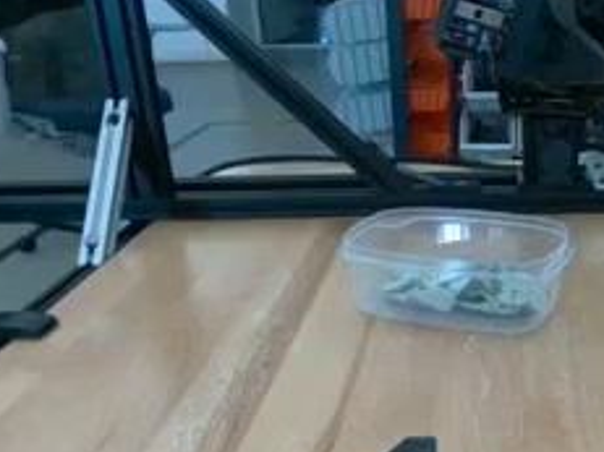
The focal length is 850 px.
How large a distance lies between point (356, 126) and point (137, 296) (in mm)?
2332

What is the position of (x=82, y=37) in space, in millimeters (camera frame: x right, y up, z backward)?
(-185, 160, -811)

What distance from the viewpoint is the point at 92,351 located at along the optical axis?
547 millimetres

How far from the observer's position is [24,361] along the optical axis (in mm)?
540

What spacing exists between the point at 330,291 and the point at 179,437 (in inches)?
7.83

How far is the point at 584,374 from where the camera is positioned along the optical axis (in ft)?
1.46

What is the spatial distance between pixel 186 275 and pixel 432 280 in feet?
0.71

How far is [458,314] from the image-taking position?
0.52 m

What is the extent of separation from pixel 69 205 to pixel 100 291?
0.533 ft

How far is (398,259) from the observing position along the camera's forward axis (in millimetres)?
523

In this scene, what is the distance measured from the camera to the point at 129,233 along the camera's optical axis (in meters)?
0.78

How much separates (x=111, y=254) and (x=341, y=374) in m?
0.31

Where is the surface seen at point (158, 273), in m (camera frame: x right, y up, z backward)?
(-0.106, -0.038, -0.675)

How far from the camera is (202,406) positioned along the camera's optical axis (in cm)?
46.3

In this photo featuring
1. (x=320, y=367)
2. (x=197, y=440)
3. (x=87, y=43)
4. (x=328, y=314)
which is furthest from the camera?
(x=87, y=43)

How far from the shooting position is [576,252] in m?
0.63

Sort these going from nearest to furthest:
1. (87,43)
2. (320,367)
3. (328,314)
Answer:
(320,367)
(328,314)
(87,43)

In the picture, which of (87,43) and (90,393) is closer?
(90,393)

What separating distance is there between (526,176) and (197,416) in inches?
15.88

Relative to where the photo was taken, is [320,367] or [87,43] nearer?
[320,367]

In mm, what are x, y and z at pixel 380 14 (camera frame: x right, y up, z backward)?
(261, 667, -2788)

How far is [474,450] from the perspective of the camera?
1.277ft

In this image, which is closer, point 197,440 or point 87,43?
point 197,440
